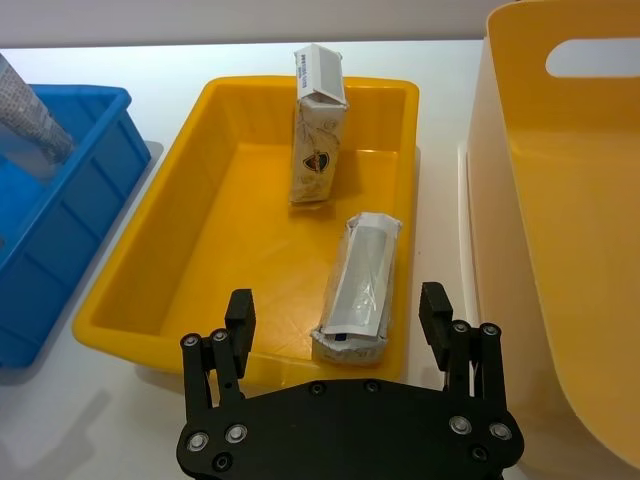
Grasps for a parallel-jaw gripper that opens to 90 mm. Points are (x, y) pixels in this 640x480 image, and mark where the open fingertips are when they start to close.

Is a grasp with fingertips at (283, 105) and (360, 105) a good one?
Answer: Yes

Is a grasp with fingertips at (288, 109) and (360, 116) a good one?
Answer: Yes

